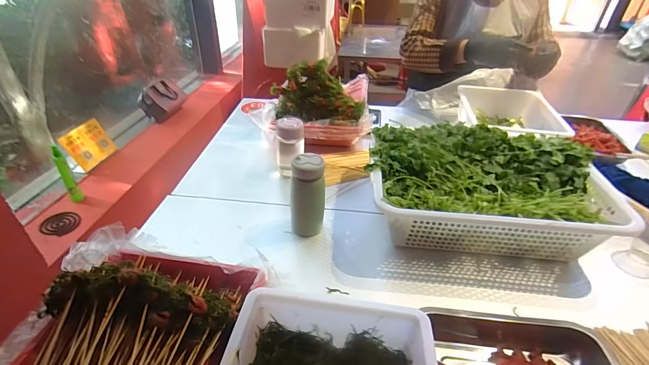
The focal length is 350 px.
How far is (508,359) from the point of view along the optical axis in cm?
49.1

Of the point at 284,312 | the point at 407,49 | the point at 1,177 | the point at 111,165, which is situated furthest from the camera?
the point at 1,177

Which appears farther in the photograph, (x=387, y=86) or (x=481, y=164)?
(x=387, y=86)

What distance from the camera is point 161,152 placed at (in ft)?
4.66

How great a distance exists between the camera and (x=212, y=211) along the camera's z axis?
73.3 centimetres

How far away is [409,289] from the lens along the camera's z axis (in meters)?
0.60

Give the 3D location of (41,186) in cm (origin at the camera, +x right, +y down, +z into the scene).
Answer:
(-103.6, 1.6, 121.7)

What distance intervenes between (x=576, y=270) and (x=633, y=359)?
173mm

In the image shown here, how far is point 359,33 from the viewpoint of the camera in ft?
8.74

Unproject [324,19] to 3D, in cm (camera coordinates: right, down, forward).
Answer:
(-0.5, -75.5, 163.7)

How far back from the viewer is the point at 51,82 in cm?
226.7

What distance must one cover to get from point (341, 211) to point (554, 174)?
427 mm

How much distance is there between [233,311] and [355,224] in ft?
1.12

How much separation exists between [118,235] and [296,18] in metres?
1.37

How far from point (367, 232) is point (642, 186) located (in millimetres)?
593

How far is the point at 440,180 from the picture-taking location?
0.71m

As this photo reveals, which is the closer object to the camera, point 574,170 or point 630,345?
point 630,345

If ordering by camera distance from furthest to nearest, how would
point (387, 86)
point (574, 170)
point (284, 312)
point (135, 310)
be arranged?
point (387, 86)
point (574, 170)
point (284, 312)
point (135, 310)

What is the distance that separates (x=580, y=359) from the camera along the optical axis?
1.601 feet

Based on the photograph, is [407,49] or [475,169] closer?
[475,169]

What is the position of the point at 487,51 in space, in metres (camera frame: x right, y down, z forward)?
(0.463, -0.373, 1.033)

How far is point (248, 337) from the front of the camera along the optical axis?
43.5 centimetres

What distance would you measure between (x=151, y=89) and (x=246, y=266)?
136.3 cm
